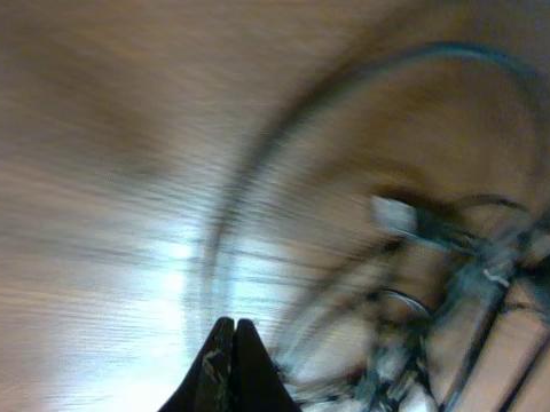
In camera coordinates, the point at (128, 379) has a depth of 140 millimetres.
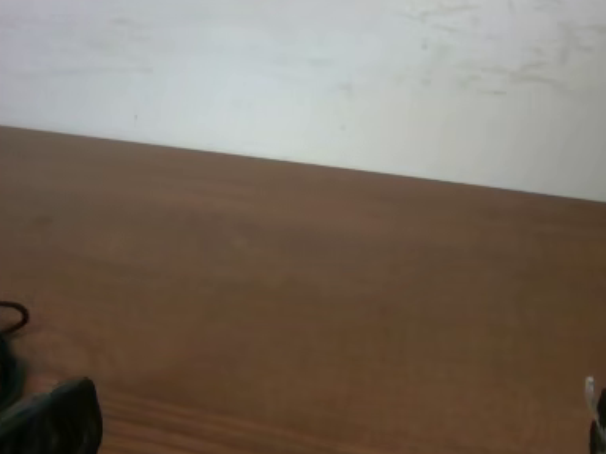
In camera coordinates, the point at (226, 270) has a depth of 434 millimetres.
